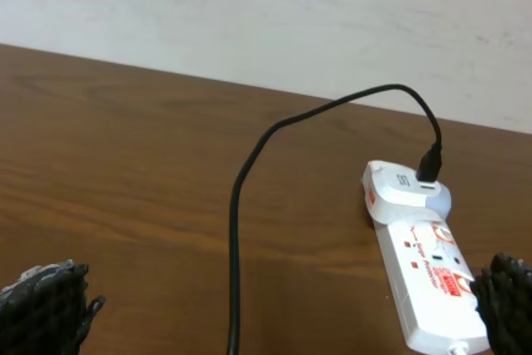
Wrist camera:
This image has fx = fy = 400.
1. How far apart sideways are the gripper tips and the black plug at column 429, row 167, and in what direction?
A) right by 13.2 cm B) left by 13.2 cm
A)
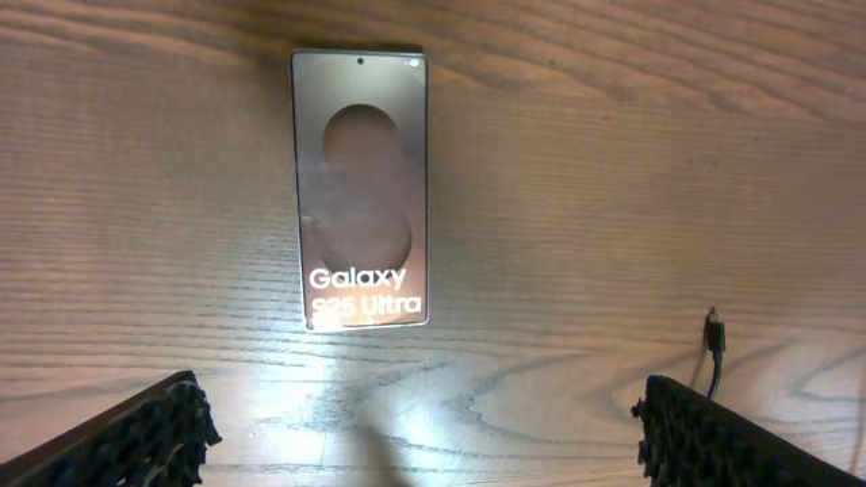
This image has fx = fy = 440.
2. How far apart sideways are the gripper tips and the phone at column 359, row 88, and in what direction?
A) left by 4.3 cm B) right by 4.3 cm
A)
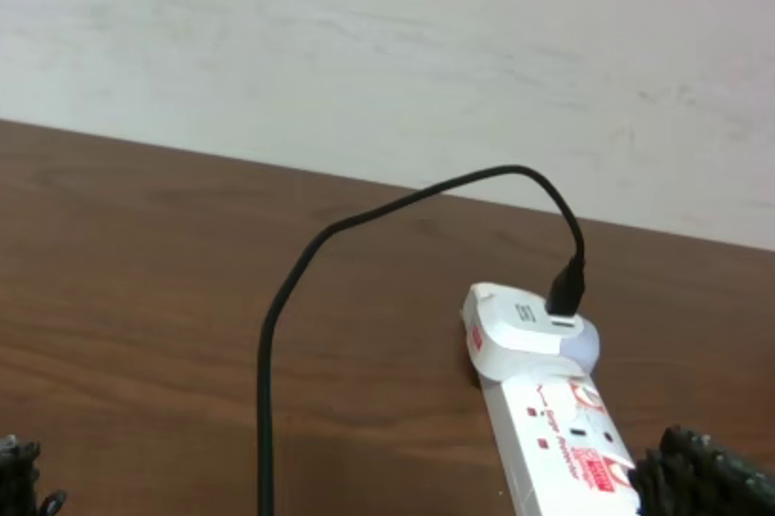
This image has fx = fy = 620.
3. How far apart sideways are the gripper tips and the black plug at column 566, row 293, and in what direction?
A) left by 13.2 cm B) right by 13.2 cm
B)
